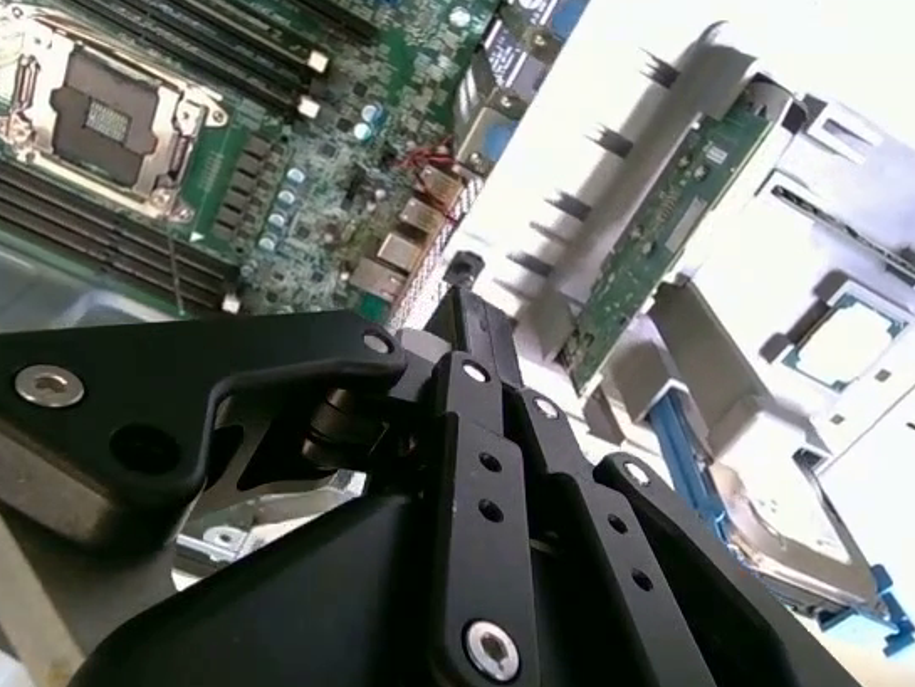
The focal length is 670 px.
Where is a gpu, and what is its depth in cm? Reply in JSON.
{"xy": [665, 217], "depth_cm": 31.4}
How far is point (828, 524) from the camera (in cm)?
35.0
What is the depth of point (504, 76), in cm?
21.9
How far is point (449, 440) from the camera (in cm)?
9.1
